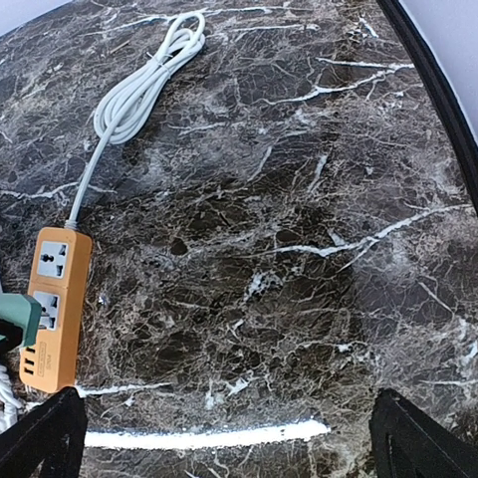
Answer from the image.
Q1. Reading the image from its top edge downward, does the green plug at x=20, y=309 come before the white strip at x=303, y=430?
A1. Yes

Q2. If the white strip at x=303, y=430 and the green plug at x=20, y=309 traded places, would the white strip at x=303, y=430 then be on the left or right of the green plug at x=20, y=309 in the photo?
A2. Left

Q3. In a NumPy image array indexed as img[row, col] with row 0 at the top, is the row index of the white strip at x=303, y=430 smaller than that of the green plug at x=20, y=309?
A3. No

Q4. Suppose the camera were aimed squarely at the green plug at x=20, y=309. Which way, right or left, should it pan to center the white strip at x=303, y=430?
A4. Right

